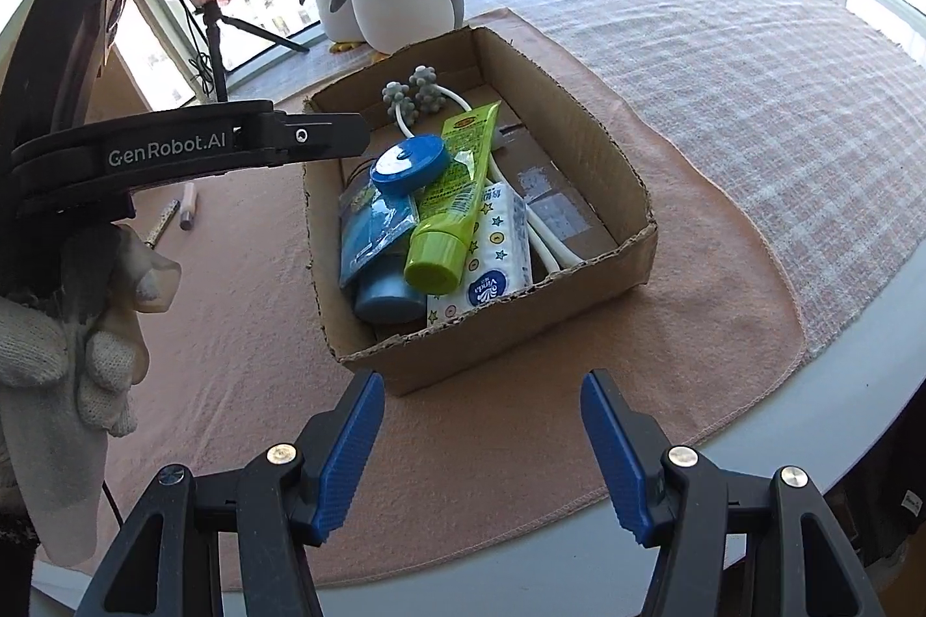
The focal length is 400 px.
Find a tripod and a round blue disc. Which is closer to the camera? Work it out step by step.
Tripod: at (209, 7), depth: about 37.3 cm
Round blue disc: at (415, 162), depth: about 23.0 cm
Compare the depths: 23.0 < 37.3
Closer: round blue disc
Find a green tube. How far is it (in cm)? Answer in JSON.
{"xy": [447, 210], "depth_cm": 19.9}
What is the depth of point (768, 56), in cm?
32.2
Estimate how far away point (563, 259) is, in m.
0.217
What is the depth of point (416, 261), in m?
0.184
